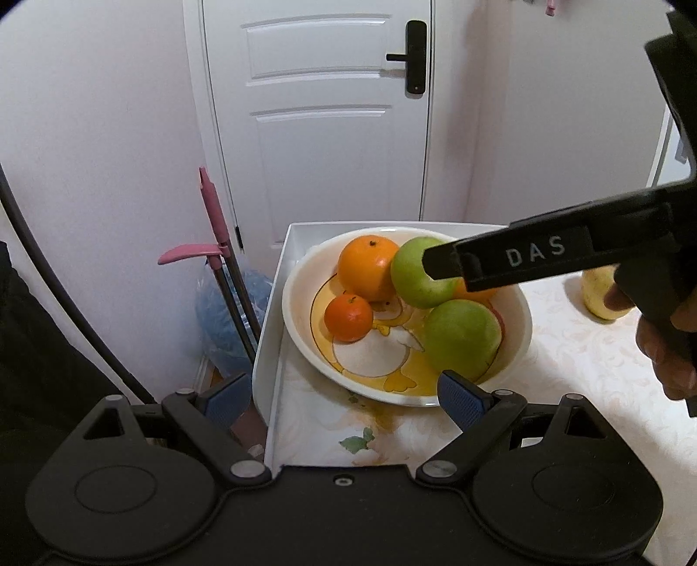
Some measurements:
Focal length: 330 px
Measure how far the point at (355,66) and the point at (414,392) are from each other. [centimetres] 108.1 cm
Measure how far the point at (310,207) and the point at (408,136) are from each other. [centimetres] 47.4 cm
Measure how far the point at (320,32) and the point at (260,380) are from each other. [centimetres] 111.0 cm
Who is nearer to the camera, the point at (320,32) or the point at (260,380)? the point at (260,380)
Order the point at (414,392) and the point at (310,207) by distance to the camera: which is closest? the point at (414,392)
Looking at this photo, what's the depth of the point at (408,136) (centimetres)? 105.5 cm
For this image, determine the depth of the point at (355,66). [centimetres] 88.1 cm
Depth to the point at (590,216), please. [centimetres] 8.1 cm
